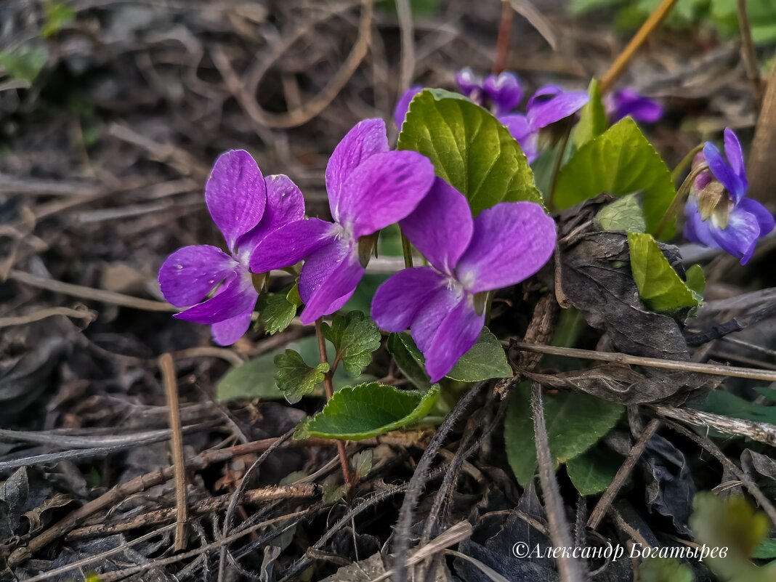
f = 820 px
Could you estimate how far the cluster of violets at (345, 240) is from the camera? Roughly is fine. Somewhere near 0.09 m.
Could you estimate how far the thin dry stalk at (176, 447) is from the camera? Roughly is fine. Somewhere near 0.10 m.
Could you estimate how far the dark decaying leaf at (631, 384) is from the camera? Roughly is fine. Somewhere near 0.09 m.
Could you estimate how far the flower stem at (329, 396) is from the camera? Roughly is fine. Somewhere near 0.10 m.
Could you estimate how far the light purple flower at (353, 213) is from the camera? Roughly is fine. Somewhere near 0.08 m.
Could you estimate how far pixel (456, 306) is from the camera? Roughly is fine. Somewhere near 0.08 m.
